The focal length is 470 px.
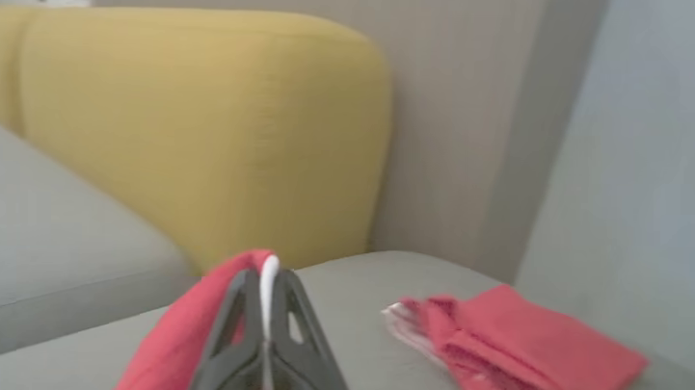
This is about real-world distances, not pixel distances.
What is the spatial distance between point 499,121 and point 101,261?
0.605m

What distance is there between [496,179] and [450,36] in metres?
0.235

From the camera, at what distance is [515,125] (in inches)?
30.08

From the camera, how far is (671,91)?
0.845m

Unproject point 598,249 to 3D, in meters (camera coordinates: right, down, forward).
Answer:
(0.447, 0.102, 0.925)

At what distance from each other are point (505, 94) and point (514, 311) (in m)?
0.378

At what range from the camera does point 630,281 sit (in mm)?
893

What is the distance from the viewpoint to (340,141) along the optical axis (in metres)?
0.728

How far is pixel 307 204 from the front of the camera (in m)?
0.716

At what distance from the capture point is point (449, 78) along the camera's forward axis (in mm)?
803

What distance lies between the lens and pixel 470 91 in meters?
0.782

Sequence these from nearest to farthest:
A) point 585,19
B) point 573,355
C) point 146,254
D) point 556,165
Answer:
point 573,355, point 146,254, point 585,19, point 556,165

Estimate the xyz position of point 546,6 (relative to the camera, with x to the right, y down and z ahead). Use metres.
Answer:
(0.266, -0.256, 0.720)

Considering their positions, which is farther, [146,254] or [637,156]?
[637,156]

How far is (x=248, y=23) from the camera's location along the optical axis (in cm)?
67.7

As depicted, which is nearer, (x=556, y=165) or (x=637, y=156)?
(x=637, y=156)

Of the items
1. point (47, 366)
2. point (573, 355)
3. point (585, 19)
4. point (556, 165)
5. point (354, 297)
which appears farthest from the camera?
point (556, 165)

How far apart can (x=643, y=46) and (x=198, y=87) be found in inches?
28.35

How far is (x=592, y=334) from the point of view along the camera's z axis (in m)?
0.501

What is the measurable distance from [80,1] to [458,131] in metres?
1.593

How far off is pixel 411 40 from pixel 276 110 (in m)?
0.315

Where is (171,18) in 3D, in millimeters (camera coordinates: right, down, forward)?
(-303, -305, 801)

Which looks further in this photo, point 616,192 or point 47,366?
point 616,192
